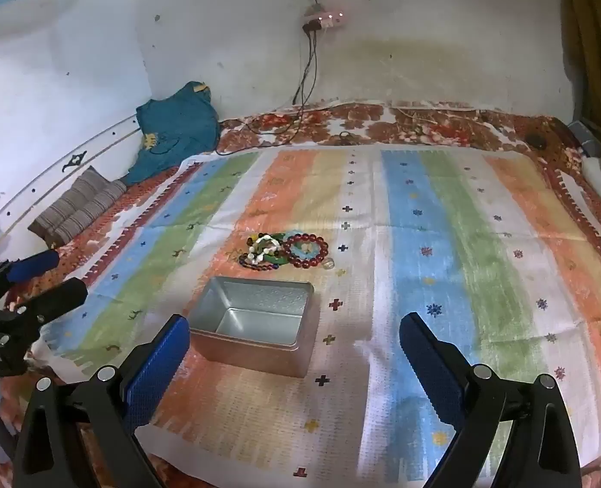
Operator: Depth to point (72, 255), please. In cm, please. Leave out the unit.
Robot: 55.5
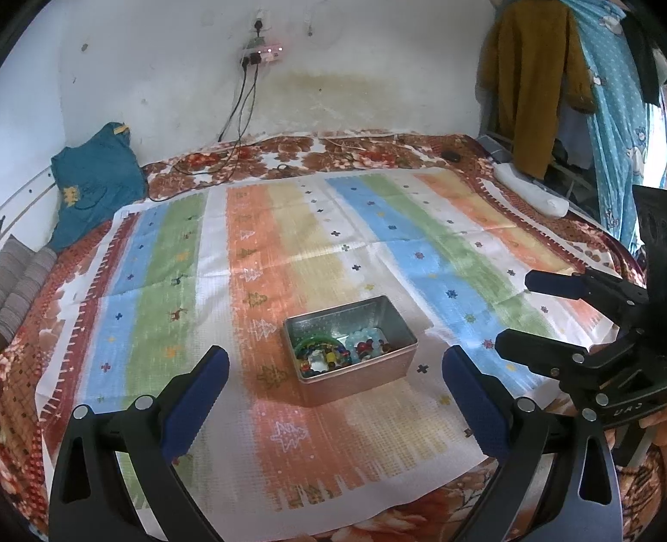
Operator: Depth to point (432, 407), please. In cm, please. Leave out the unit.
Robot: 27.7
